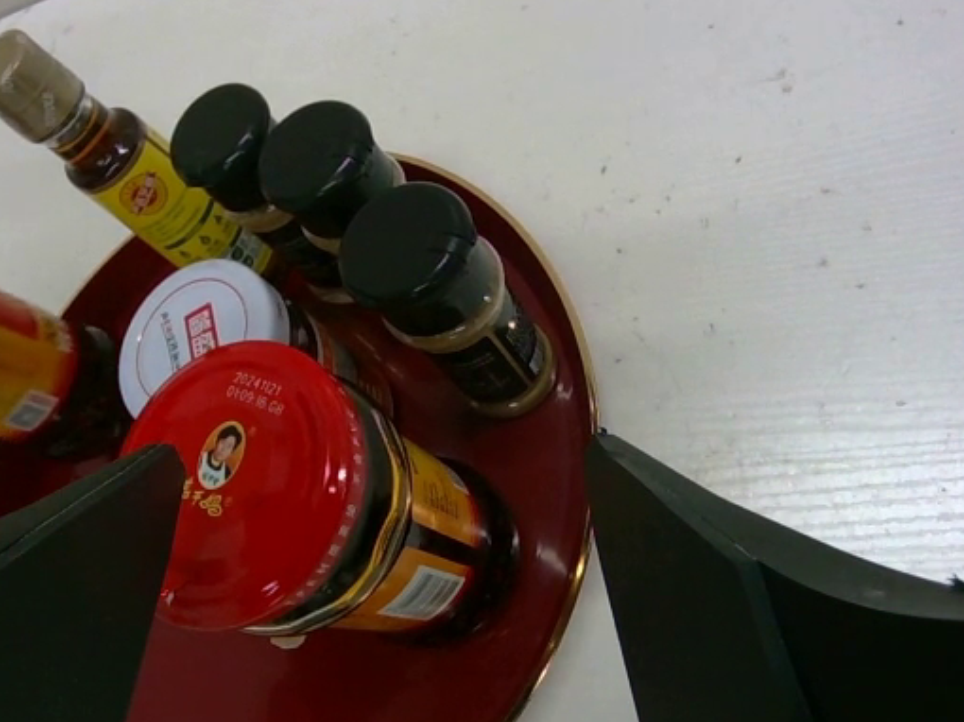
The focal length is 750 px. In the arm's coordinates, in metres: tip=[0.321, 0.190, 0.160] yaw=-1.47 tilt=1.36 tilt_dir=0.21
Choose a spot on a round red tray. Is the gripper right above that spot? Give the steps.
Round red tray: pixel (354, 717)
Going straight down, the gripper lands at: (557, 569)
Offset right in the image ~ -0.082 m
Offset up in the image ~ -0.045 m
Image right, in the arm's axes = (cos(yaw), sin(yaw)) = (cos(-1.47), sin(-1.47)) = (0.101, -0.995)
Image up, in the arm's axes = (-sin(yaw), cos(yaw)) = (0.995, 0.101)
Move = offset right * image right + offset up * image up = -0.082 * (0.101, -0.995) + (-0.045) * (0.995, 0.101) = (-0.053, 0.077) m
Target = tip + move = (0.321, 0.190) + (-0.053, 0.077) = (0.268, 0.267) m
Distance to move = sqrt((-0.053)**2 + 0.077**2) = 0.093 m
Lined up (within 0.02 m)? 0.093 >= 0.02, so no
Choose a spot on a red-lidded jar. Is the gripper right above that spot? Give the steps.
Red-lidded jar: pixel (320, 522)
Going straight down, the gripper lands at: (557, 569)
Offset right in the image ~ -0.015 m
Offset up in the image ~ -0.011 m, ignoring height (the point only appears above the landing spot because of the viewpoint)
Image right, in the arm's axes = (cos(yaw), sin(yaw)) = (cos(-1.47), sin(-1.47)) = (0.101, -0.995)
Image up, in the arm's axes = (-sin(yaw), cos(yaw)) = (0.995, 0.101)
Move = offset right * image right + offset up * image up = -0.015 * (0.101, -0.995) + (-0.011) * (0.995, 0.101) = (-0.012, 0.014) m
Target = tip + move = (0.321, 0.190) + (-0.012, 0.014) = (0.309, 0.204) m
Distance to move = sqrt((-0.012)**2 + 0.014**2) = 0.018 m
Lined up (within 0.02 m)? 0.018 < 0.02, so yes
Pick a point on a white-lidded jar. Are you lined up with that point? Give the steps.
White-lidded jar: pixel (210, 305)
Going straight down, the gripper lands at: (557, 569)
Offset right in the image ~ -0.081 m
Offset up in the image ~ 0.075 m
Image right, in the arm's axes = (cos(yaw), sin(yaw)) = (cos(-1.47), sin(-1.47)) = (0.101, -0.995)
Image up, in the arm's axes = (-sin(yaw), cos(yaw)) = (0.995, 0.101)
Move = offset right * image right + offset up * image up = -0.081 * (0.101, -0.995) + 0.075 * (0.995, 0.101) = (0.066, 0.088) m
Target = tip + move = (0.321, 0.190) + (0.066, 0.088) = (0.387, 0.278) m
Distance to move = sqrt(0.066**2 + 0.088**2) = 0.110 m
Lined up (within 0.02 m)? 0.110 >= 0.02, so no
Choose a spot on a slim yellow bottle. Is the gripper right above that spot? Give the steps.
Slim yellow bottle: pixel (120, 159)
Going straight down, the gripper lands at: (557, 569)
Offset right in the image ~ -0.123 m
Offset up in the image ~ 0.143 m
Image right, in the arm's axes = (cos(yaw), sin(yaw)) = (cos(-1.47), sin(-1.47)) = (0.101, -0.995)
Image up, in the arm's axes = (-sin(yaw), cos(yaw)) = (0.995, 0.101)
Move = offset right * image right + offset up * image up = -0.123 * (0.101, -0.995) + 0.143 * (0.995, 0.101) = (0.130, 0.137) m
Target = tip + move = (0.321, 0.190) + (0.130, 0.137) = (0.451, 0.327) m
Distance to move = sqrt(0.130**2 + 0.137**2) = 0.189 m
Lined up (within 0.02 m)? 0.189 >= 0.02, so no
